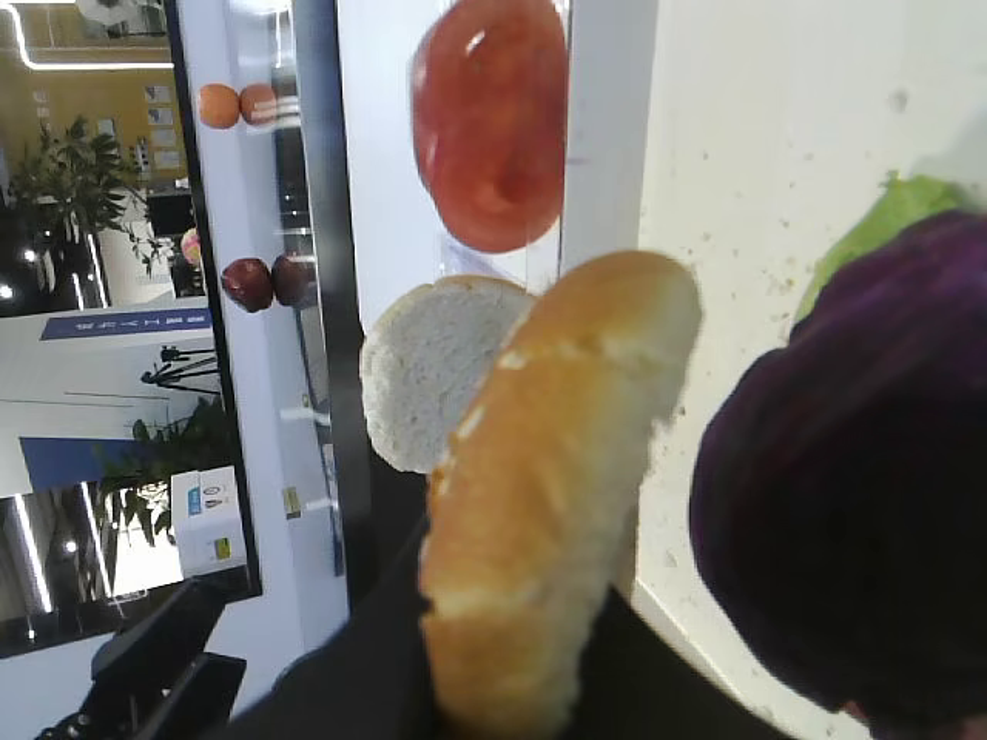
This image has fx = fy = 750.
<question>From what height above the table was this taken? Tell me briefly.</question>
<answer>The camera is at 13.7 centimeters.</answer>
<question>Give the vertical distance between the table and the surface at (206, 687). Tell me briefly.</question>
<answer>Its height is 15.5 centimeters.</answer>
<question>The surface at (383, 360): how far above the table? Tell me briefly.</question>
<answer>It's 7.7 centimeters up.</answer>
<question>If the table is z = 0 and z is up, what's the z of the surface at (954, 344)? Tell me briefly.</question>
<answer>It's 3.7 centimeters up.</answer>
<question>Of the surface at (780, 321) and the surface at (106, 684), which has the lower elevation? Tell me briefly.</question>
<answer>The surface at (780, 321) is lower.</answer>
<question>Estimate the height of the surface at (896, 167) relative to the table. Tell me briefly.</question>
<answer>Its height is 0.0 centimeters.</answer>
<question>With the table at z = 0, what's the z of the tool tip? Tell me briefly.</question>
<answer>I'd estimate 9.8 centimeters.</answer>
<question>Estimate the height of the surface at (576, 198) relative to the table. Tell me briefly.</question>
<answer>Its height is 2.1 centimeters.</answer>
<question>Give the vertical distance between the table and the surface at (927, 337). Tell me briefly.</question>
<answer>Its height is 3.6 centimeters.</answer>
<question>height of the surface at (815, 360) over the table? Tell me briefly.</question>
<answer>Its height is 3.7 centimeters.</answer>
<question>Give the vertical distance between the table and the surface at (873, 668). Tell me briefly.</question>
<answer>Its height is 4.4 centimeters.</answer>
